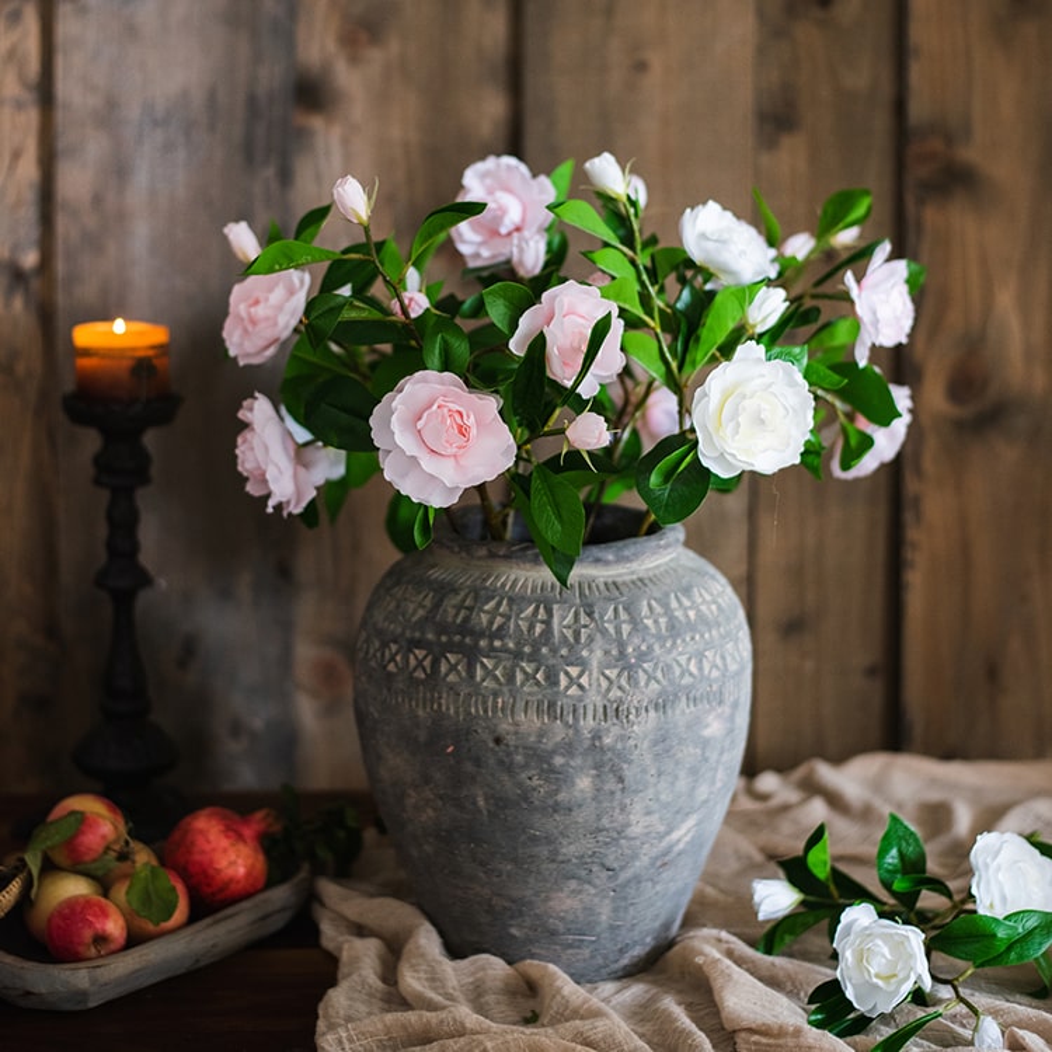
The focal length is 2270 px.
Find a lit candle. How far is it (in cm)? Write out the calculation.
Pixel: (121, 359)
Edge pixels: (76, 356), (167, 363)
Size in pixels = √((167 − 76)² + (363 − 356)²) = 91 px
Real size ≈ 7.1 cm
Depth = focal length × real size ÷ size in pixels = 2270 × 7.1 ÷ 91 = 177.1 cm
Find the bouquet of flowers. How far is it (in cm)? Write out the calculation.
Pixel: (565, 355)
Edge pixels: (240, 361), (908, 333)
Size in pixels = √((908 − 240)² + (361 − 333)²) = 669 px
Real size ≈ 45.9 cm
Depth = focal length × real size ÷ size in pixels = 2270 × 45.9 ÷ 669 = 155.7 cm
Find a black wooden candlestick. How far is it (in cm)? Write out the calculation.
Pixel: (121, 574)
Edge pixels: (121, 406), (125, 805)
Size in pixels = √((125 − 121)² + (805 − 406)²) = 399 px
Real size ≈ 31.8 cm
Depth = focal length × real size ÷ size in pixels = 2270 × 31.8 ÷ 399 = 180.9 cm
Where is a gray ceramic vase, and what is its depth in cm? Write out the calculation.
Pixel: (553, 741)
Edge pixels: (532, 547), (578, 981)
Size in pixels = √((578 − 532)² + (981 − 547)²) = 436 px
Real size ≈ 29.9 cm
Depth = focal length × real size ÷ size in pixels = 2270 × 29.9 ÷ 436 = 155.7 cm
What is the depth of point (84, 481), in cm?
190.4
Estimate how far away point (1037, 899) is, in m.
1.542
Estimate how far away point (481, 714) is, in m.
1.530
